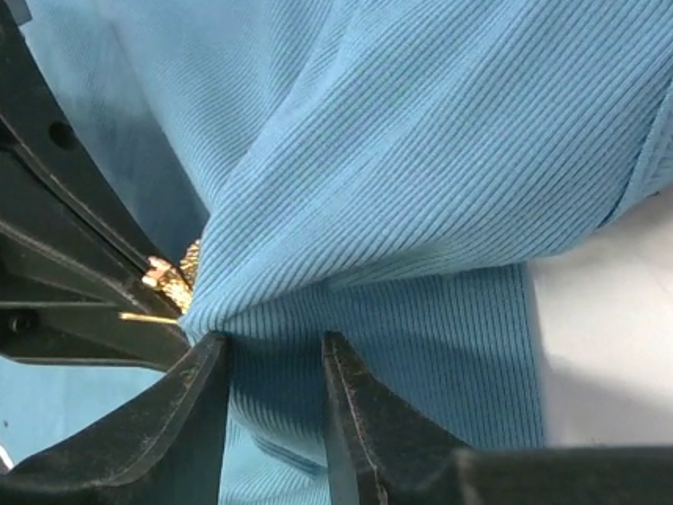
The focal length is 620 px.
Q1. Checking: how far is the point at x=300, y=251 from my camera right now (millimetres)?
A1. 126 mm

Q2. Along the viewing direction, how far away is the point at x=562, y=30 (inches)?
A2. 4.5 in

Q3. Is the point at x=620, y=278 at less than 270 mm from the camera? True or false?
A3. true

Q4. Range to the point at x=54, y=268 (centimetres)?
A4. 17.0 cm

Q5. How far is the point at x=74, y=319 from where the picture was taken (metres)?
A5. 0.184 m

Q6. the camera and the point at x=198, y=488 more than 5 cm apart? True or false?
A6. true

